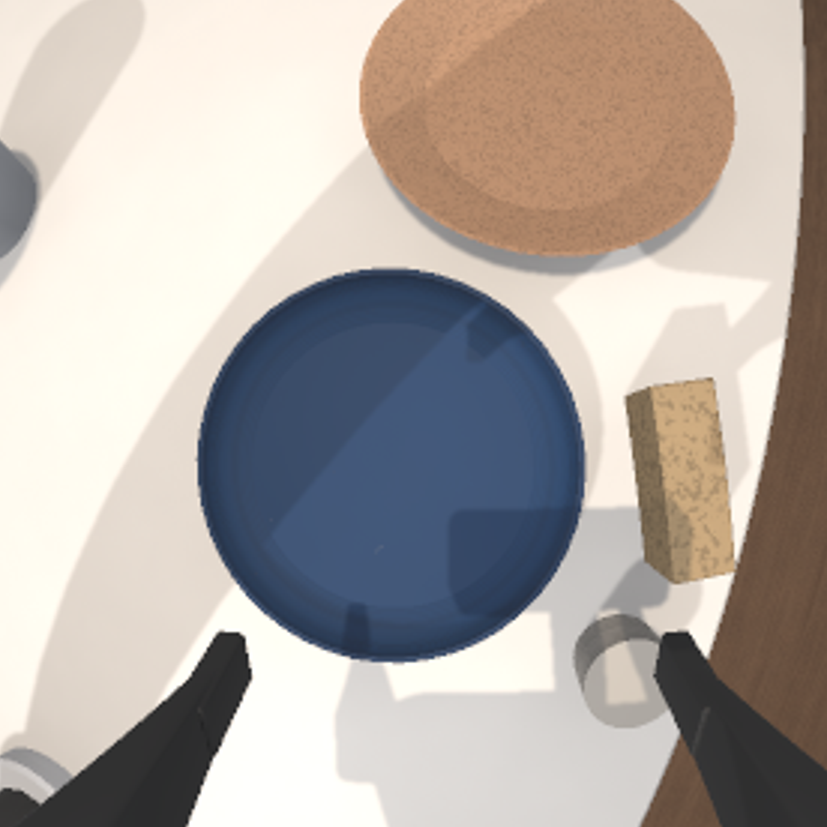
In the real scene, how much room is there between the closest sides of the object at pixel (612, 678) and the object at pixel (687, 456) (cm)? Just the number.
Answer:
2.2
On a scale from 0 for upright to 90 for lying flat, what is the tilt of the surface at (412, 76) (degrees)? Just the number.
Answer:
57
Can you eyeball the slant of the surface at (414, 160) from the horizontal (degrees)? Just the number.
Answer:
34
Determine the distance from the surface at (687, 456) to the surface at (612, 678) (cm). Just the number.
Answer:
7.8
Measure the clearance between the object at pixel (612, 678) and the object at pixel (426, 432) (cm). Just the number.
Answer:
2.7
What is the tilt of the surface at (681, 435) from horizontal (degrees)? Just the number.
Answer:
0
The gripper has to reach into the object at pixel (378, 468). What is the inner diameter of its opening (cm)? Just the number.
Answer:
13.7
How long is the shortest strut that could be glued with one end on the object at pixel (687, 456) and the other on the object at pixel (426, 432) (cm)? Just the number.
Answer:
2.0
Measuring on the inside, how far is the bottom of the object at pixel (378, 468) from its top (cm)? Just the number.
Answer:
1.5
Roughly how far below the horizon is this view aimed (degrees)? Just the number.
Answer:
81
